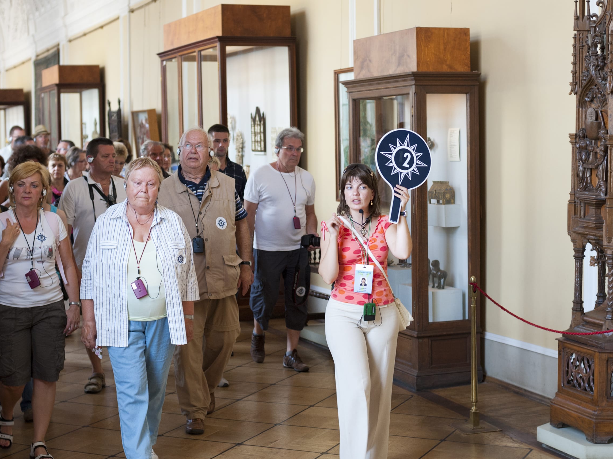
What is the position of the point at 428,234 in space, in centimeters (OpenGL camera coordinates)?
(96, -4, -630)

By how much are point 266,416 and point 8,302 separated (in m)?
1.93

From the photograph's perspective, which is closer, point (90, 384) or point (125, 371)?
point (125, 371)

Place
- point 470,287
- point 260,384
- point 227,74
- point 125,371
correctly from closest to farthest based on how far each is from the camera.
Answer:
point 125,371, point 470,287, point 260,384, point 227,74

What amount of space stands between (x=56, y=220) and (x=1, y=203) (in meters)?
2.59

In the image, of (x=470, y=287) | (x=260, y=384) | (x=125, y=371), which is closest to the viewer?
(x=125, y=371)

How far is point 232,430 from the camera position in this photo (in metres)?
5.29

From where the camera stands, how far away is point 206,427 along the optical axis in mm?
5381

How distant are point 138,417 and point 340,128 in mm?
4616

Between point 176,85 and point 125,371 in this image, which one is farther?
point 176,85

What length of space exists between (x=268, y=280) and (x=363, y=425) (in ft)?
9.64

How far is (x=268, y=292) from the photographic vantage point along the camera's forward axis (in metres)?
6.97

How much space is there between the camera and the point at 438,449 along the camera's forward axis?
4887mm

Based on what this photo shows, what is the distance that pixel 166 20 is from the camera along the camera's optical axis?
40.6 ft

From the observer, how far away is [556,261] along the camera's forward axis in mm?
5750

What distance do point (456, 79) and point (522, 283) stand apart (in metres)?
1.63

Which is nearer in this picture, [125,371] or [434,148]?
[125,371]

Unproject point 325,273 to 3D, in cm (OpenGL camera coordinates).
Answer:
(10, -23, -423)

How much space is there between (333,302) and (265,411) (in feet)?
5.65

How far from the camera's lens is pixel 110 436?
5189 millimetres

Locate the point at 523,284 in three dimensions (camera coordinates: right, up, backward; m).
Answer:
(1.64, -0.41, -6.09)

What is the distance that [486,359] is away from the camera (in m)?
6.49

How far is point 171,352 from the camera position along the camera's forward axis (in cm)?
448
